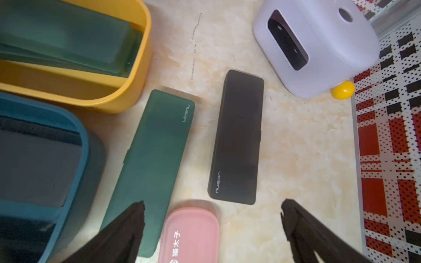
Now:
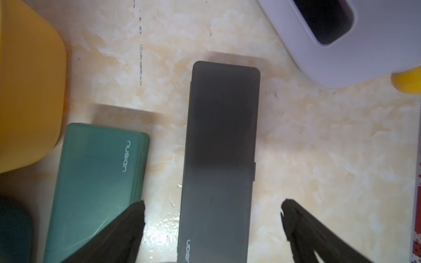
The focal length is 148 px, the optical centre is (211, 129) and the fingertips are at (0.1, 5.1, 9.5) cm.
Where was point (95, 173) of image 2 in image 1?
[164, 121]
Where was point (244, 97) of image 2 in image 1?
[255, 93]
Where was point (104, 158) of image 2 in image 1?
[171, 112]
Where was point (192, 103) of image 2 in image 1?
[226, 91]
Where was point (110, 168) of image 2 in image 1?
[174, 119]
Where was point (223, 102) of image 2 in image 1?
[244, 93]
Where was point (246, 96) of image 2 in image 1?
[256, 92]
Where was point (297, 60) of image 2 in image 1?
[283, 80]
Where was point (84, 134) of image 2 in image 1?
[162, 97]
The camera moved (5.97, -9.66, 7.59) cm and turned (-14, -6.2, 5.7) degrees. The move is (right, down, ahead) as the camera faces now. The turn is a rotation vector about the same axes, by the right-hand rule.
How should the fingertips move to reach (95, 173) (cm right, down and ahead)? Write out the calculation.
Match in image 1: (164, 121)
Lens distortion: small
With the camera's turn undone = (164, 121) rotated by (14, 6.2, -5.7) degrees = (177, 88)
Parallax in y = 88 - 173 = -85 px
Pixels from centre = 88 - 129 = -41 px
Depth = (focal length * move down - pixels from centre * move ahead) / parallax = (148 * (-9.66) - (-41) * 7.59) / (-85) = (-1429.68 - (-311.19)) / (-85) = -1118.49 / (-85) = 13.2 cm
Right of the camera: about -10.5 cm
Down from the camera: about 3.7 cm
Offset = (right, down, depth) - fingertips = (-10.5, 3.7, 13.2) - (0.1, 5.1, 9.5) = (-10.6, -1.4, 3.7) cm
Is that point where the fingertips would close? no
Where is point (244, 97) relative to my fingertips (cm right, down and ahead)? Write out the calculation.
Match in image 1: (255, 93)
Lens distortion: small
With the camera's turn undone = (255, 93) rotated by (14, 6.2, -5.7) degrees = (272, 43)
Parallax in y = 43 - 97 = -54 px
Pixels from centre = 43 - 129 = -86 px
Depth = (focal length * move down - pixels from centre * move ahead) / parallax = (148 * (-9.66) - (-86) * 7.59) / (-54) = (-1429.68 - (-652.74)) / (-54) = -776.94 / (-54) = 14.4 cm
Right of the camera: about 3.2 cm
Down from the camera: about -2.9 cm
Offset = (right, down, depth) - fingertips = (3.2, -2.9, 14.4) - (0.1, 5.1, 9.5) = (3.1, -8.0, 4.9) cm
Is that point where the fingertips would close? no
